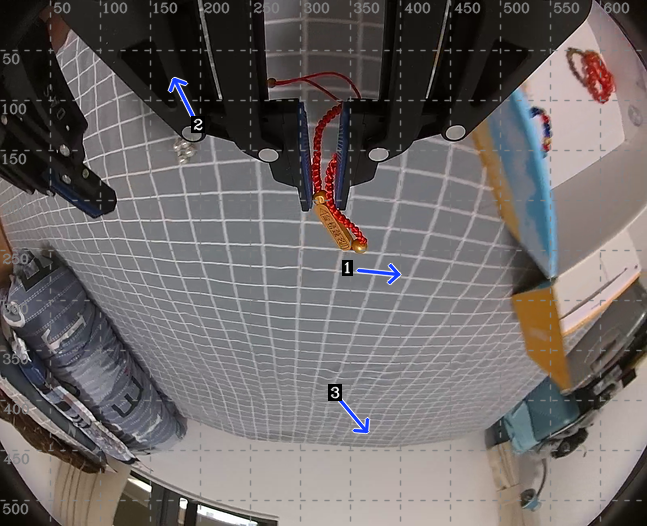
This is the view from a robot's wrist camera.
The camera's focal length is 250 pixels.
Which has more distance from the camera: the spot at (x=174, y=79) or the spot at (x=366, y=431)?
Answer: the spot at (x=366, y=431)
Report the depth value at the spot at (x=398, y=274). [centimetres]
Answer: approx. 32.1 cm
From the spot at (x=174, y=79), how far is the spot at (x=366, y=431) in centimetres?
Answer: approx. 98.5 cm
